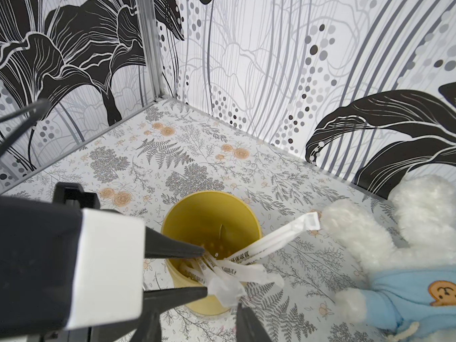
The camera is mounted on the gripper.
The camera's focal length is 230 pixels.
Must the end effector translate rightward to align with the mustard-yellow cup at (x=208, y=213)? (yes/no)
Yes.

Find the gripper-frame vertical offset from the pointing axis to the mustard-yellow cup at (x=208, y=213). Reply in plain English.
Go 8.0 cm down.

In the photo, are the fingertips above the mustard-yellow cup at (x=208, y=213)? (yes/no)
No.

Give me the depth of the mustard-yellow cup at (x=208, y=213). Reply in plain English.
It's about 31.8 cm away.

